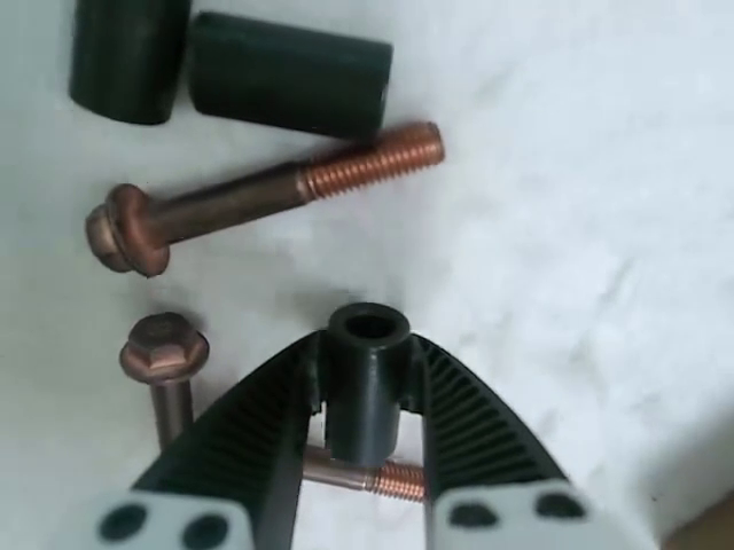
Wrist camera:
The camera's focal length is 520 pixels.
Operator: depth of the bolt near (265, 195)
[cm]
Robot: 11.3 centimeters.
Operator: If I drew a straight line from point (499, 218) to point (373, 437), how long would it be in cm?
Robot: 6.0 centimeters.
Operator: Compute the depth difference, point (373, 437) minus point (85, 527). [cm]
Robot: 5.3 centimeters.
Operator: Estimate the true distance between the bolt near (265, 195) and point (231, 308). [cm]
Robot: 3.4 centimeters.
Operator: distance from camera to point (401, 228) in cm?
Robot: 11.9 centimeters.
